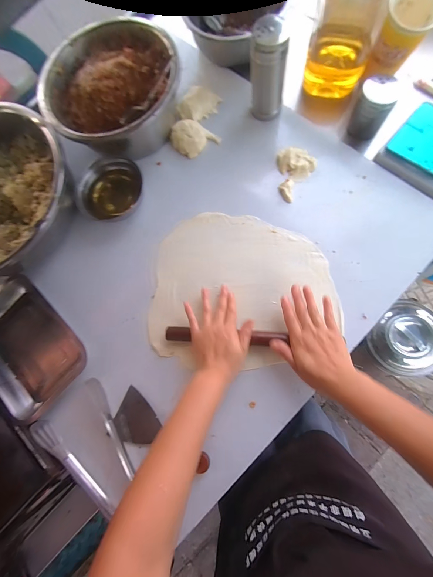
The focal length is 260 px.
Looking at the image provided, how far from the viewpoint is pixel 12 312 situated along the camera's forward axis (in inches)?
21.48

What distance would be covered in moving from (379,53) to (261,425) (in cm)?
69.9

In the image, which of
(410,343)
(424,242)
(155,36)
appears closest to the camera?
(424,242)

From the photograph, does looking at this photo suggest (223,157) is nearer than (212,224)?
No

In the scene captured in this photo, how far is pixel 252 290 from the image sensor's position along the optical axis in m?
0.48

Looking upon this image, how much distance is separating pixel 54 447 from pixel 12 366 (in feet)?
0.62

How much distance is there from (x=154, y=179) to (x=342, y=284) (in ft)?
1.47

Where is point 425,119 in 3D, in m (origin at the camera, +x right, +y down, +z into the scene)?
(0.385, -0.311, 0.479)

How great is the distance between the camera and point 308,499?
450mm

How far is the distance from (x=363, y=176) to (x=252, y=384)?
44.4 cm

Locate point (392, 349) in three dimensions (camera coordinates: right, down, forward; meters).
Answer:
(0.589, 0.204, 0.871)

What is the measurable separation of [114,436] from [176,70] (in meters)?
0.66

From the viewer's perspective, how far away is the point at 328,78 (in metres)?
0.53

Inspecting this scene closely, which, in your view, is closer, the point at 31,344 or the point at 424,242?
the point at 424,242

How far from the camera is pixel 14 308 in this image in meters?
0.55

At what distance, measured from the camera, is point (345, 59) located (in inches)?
20.33

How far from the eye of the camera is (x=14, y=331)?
0.54 m

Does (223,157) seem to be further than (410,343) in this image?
No

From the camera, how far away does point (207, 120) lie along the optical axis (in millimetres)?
571

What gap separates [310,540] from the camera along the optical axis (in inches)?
12.53

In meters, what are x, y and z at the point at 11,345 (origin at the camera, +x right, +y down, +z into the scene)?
(-0.421, 0.118, 0.536)

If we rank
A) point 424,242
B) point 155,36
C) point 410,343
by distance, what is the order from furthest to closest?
point 410,343, point 155,36, point 424,242

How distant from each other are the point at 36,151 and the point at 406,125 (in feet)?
2.43
